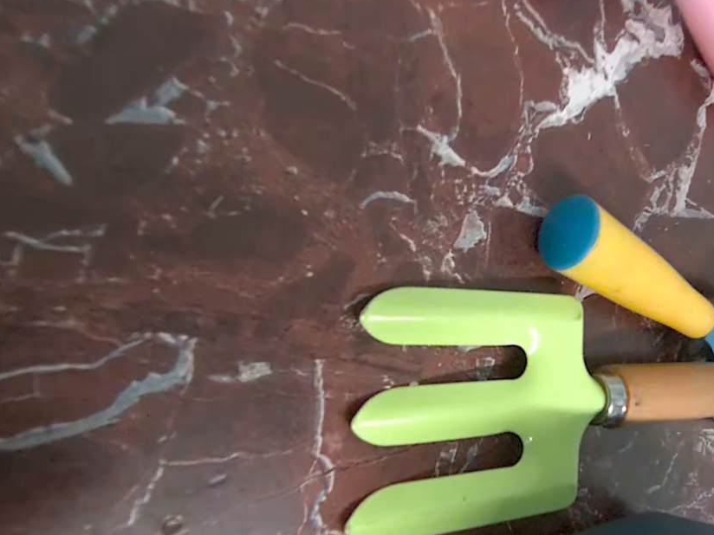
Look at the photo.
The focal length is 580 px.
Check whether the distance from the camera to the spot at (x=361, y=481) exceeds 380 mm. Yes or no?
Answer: No
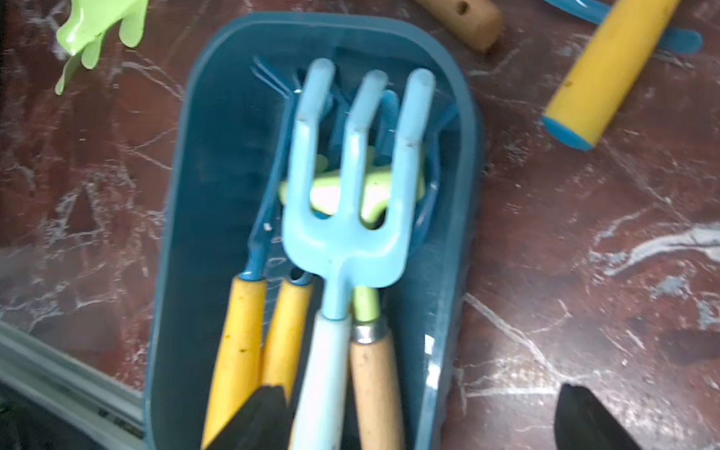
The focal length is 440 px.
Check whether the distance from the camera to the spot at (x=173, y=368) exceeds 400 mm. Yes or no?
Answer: No
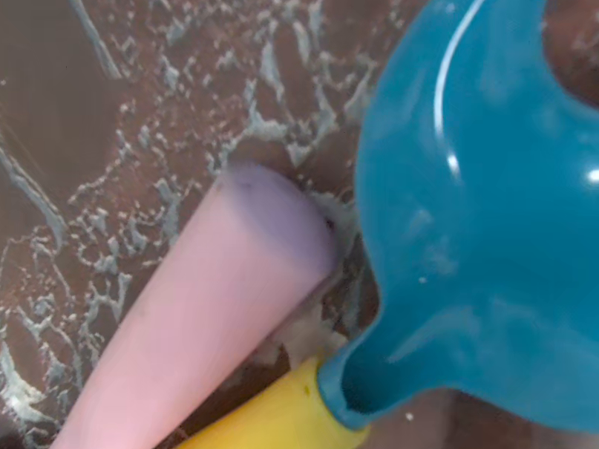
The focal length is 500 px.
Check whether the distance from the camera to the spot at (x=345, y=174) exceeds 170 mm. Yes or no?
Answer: No
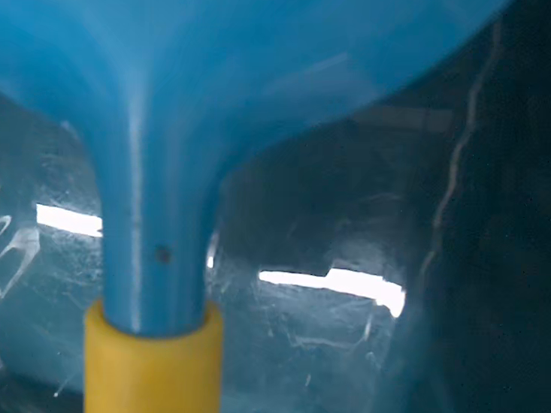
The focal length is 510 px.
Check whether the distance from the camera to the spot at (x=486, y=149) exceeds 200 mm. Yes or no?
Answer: No
